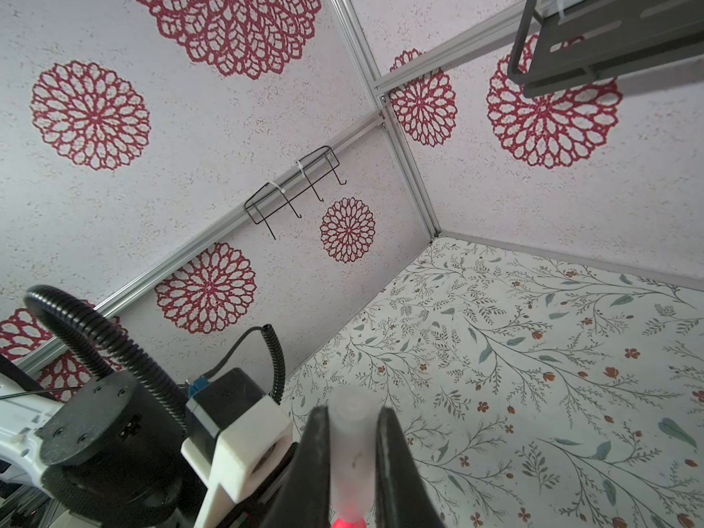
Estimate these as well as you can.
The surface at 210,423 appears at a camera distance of 14.1 centimetres.
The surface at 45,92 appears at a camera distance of 49.8 centimetres.
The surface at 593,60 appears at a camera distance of 30.3 centimetres.
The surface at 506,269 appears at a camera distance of 64.4 centimetres.
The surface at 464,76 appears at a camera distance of 56.1 centimetres.
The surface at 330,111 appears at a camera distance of 72.5 centimetres.
